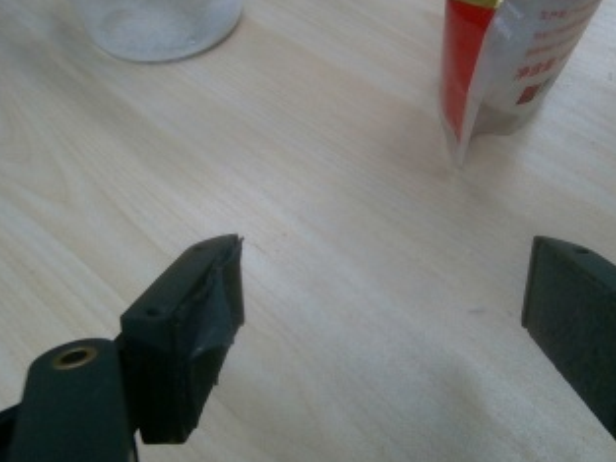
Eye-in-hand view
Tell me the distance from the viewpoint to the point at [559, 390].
11.7 centimetres.
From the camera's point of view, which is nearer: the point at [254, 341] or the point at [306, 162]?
The point at [254, 341].
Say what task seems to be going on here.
Possibly a gripper moving over a table to pick up an item
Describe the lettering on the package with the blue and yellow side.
The package at the upper right is red and silvery or clear, not blue and yellow, and it has red printed characters.
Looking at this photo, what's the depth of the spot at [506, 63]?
13.5 centimetres.
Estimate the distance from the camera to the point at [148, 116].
19.4 centimetres.
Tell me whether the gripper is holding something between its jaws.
No, the space between the jaws is empty.
